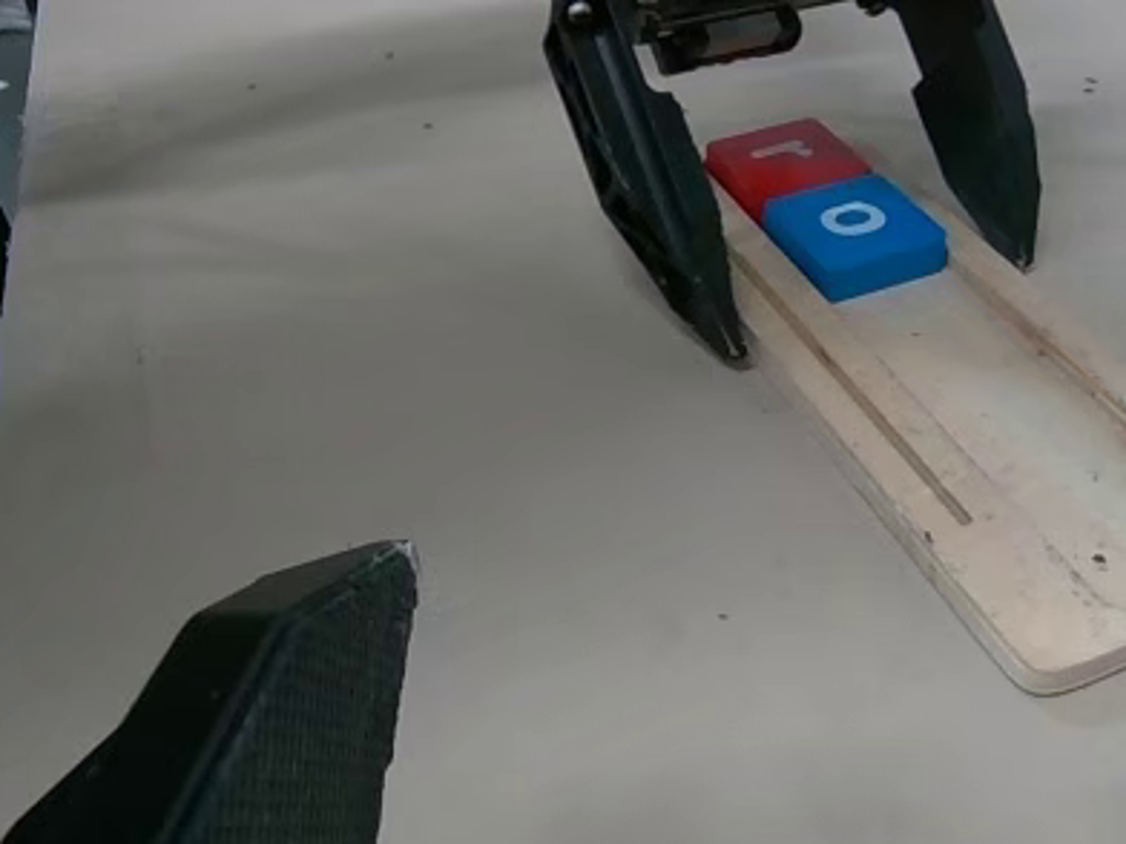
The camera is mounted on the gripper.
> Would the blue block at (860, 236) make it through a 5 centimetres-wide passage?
Yes
